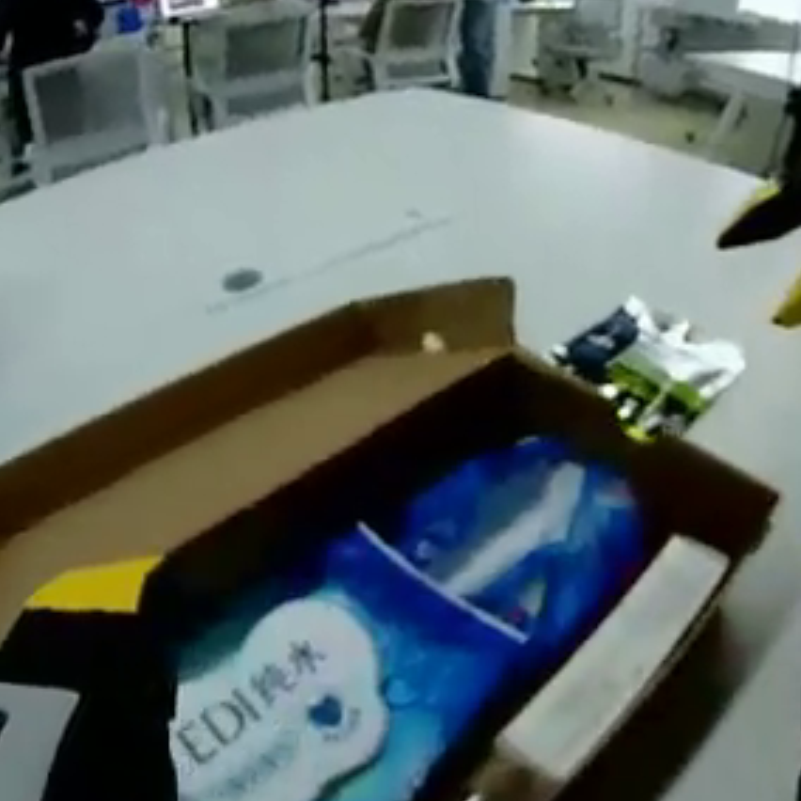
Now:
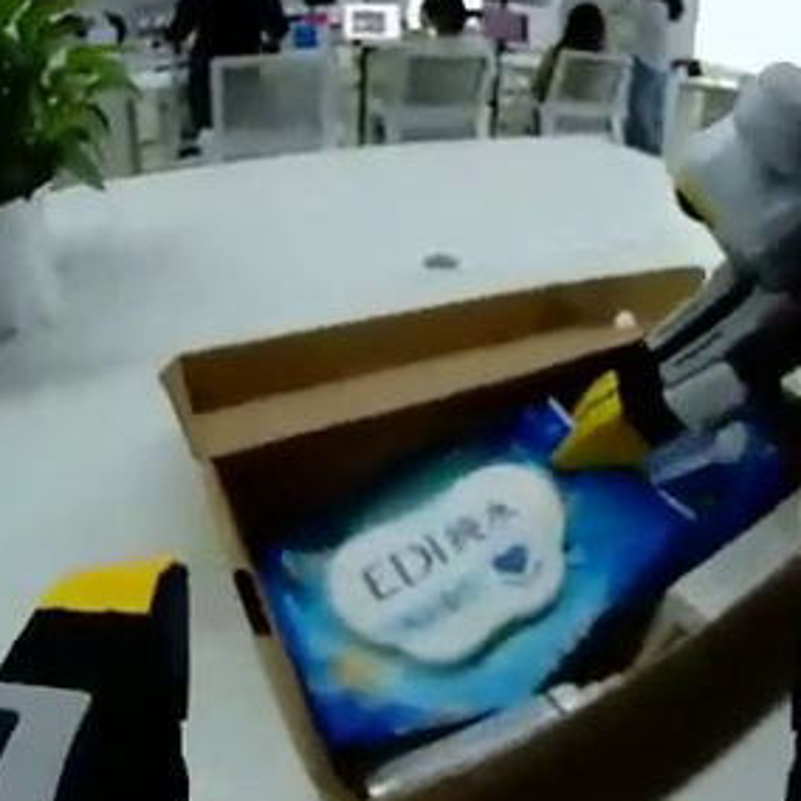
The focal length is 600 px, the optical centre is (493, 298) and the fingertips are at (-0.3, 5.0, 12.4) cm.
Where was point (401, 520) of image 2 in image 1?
[205, 675]
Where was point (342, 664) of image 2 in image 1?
out of view
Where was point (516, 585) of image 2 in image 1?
[335, 739]
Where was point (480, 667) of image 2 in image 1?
out of view
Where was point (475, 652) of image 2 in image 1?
out of view
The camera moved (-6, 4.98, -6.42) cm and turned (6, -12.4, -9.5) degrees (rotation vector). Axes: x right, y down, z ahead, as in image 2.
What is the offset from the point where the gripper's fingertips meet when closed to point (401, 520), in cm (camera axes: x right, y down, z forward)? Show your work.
Match in image 1: (205, 675)
Lens distortion: too large to triangulate
Depth ≈ 25.9 cm
Right of the camera ≈ -4.2 cm
Down from the camera ≈ 10.1 cm
Offset = (right, down, depth) − fingertips = (-4.2, 10.1, 25.9) − (-0.3, 5.0, 12.4) = (-3.9, 5.1, 13.5) cm
Would closing now pinch that exact spot? no
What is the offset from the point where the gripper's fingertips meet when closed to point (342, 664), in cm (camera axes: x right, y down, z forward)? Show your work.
Match in image 1: out of view, so can't triangulate
Depth ≈ 20.1 cm
Right of the camera ≈ -6.0 cm
Down from the camera ≈ 14.5 cm
Offset = (right, down, depth) − fingertips = (-6.0, 14.5, 20.1) − (-0.3, 5.0, 12.4) = (-5.7, 9.5, 7.7) cm
Would closing now pinch that exact spot? no
